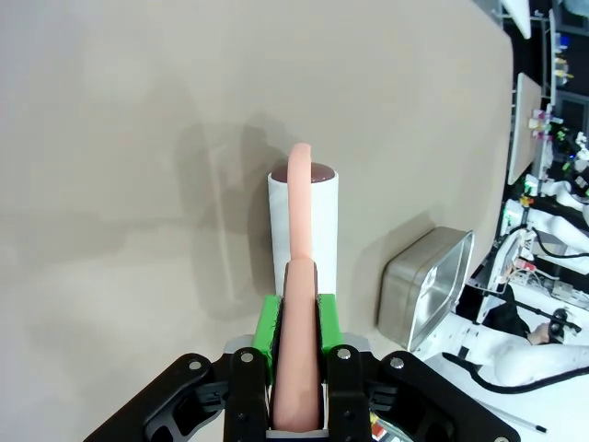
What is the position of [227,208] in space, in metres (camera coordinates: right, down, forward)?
(-0.041, -0.011, 0.208)

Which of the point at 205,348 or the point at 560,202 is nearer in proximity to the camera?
the point at 205,348

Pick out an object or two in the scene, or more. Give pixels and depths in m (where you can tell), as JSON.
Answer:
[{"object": "tabletop", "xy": [121, 138], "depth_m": 0.149}, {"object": "lint roller", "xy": [303, 231], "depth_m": 0.172}, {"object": "steel pan", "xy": [424, 288]}]

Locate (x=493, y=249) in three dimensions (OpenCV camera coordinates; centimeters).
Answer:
(113.7, 13.0, 166.5)

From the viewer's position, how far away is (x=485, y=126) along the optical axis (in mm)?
548

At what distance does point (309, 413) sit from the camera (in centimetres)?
9.6

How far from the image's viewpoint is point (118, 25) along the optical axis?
128 millimetres

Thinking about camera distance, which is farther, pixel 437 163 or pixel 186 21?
pixel 437 163

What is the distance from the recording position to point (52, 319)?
14.4 centimetres

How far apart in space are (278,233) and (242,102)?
83mm

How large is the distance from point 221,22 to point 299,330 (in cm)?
16.8

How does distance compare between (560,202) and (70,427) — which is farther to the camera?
(560,202)

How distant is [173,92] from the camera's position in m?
0.16

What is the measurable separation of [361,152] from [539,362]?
75.0 cm

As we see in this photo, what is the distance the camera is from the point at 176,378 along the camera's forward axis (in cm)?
9.4

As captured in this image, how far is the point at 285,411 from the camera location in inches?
3.80

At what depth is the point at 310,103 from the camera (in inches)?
9.10

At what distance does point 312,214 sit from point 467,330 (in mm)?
824
